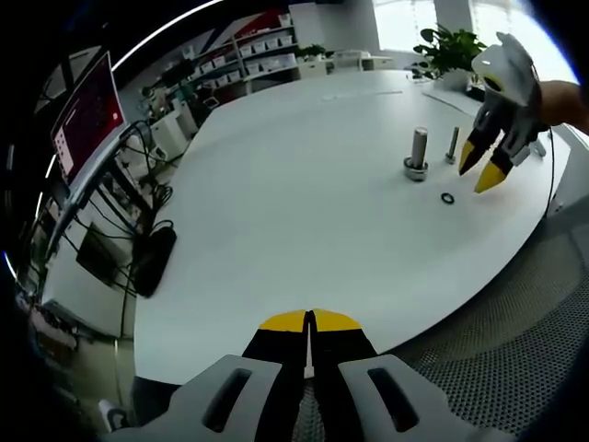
[request] The large stud near (419, 153) is how far from the camera? Give it in cm. Just the number.
[reply] 20.0
[request] Looking at this photo, is the washer near (447, 197) farther from the camera than the point at (193, 162)? (yes/no)
[reply] No
[request] Which sits in front relative to the camera, the point at (306, 242) or the point at (375, 124)?
[reply] point at (306, 242)
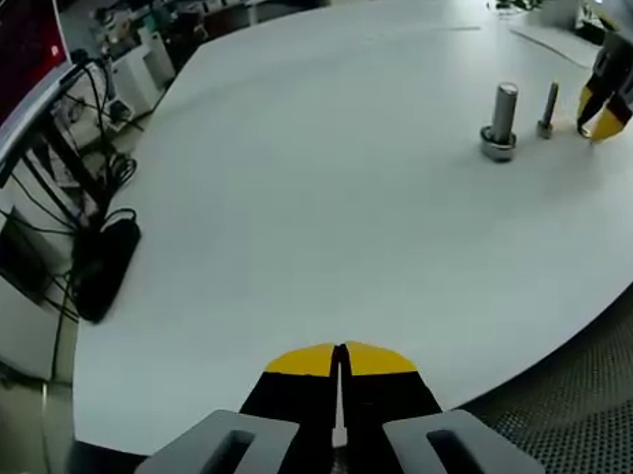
[request] The point at (254, 19) is how far from the camera? Give it in cm. Just the number.
[reply] 230.2
[request] Looking at this photo, is the thick stud near (503, 113) farther from the camera than the point at (200, 92)? (yes/no)
[reply] No
[request] Which sits in front relative to the camera, the point at (430, 251) or the point at (239, 91)?
[reply] point at (430, 251)
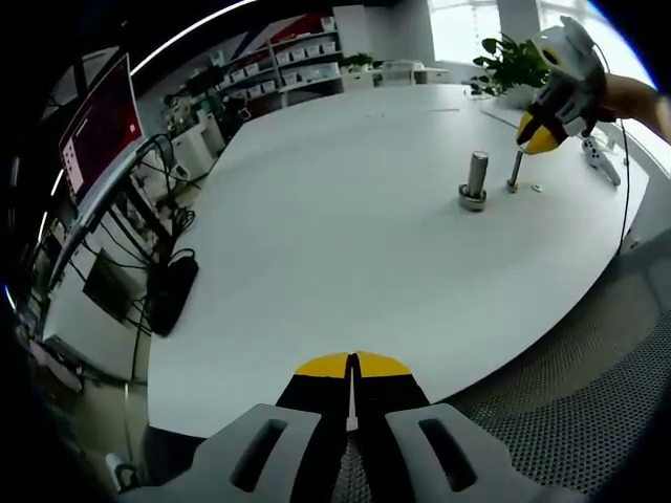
[request] The thicker post near (476, 178) is how far from the camera? Give it in cm. Just the number.
[reply] 20.2
[request] Looking at this photo, is the point at (230, 195) farther from the camera than the thin stud near (515, 170)? (yes/no)
[reply] Yes
[request] Which sits in front relative to the camera, the white tabletop near (346, 231) or the point at (239, 88)?
[reply] white tabletop near (346, 231)
